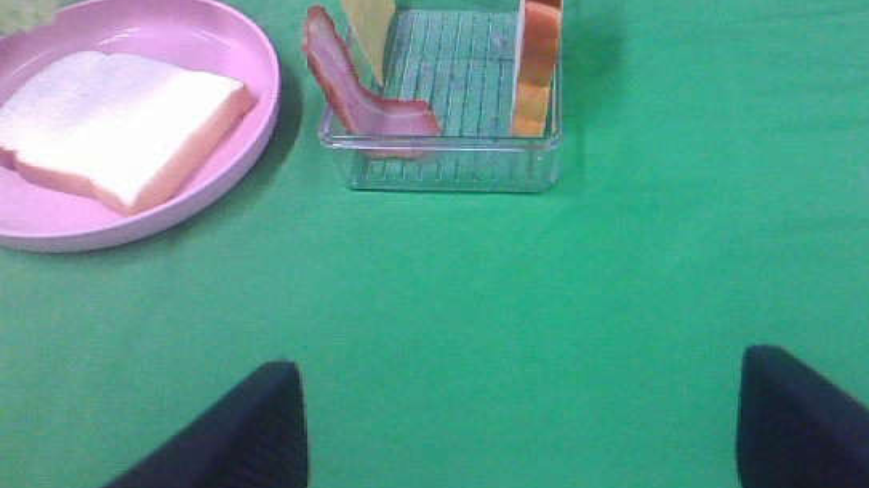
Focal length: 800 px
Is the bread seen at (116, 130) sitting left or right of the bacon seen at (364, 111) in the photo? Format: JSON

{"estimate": "left"}

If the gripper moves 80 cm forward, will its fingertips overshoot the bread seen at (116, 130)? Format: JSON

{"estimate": true}

